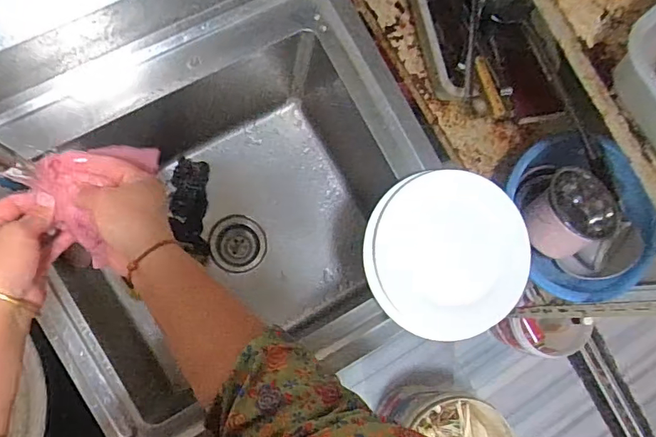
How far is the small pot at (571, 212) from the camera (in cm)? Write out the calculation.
Edge pixels: (529, 241), (616, 200)
Actual span ≈ 18.5 cm
Apparent span = √((616 − 529)² + (241 − 200)²) = 96 px
Focal length ≈ 480 px
Distance = focal length × actual span ÷ apparent span = 480 × 18.5 ÷ 96 = 92.5 cm
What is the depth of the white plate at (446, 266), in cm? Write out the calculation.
Edge pixels: (446, 169), (446, 342)
Actual span ≈ 25.8 cm
Apparent span = 342 − 169 = 173 px
Distance = focal length × actual span ÷ apparent span = 480 × 25.8 ÷ 173 = 71.6 cm
